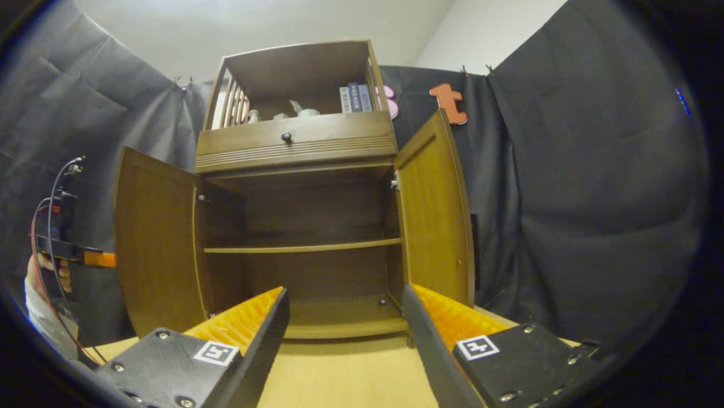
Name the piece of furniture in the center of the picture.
It is a brown wooden cabinet.
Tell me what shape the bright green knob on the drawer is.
The drawer's knob is dark and round, not bright green.
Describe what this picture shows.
A two-jawed gripper with orange inner pads faces a brown wooden cabinet with its doors open and books on its top shelf, surrounded by black cloth, with a hand holding another device at the left.
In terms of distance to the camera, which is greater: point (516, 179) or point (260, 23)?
The farther one is point (260, 23).
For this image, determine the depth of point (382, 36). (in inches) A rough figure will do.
83 in from the camera.
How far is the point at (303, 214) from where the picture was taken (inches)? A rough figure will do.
That's 36 in.
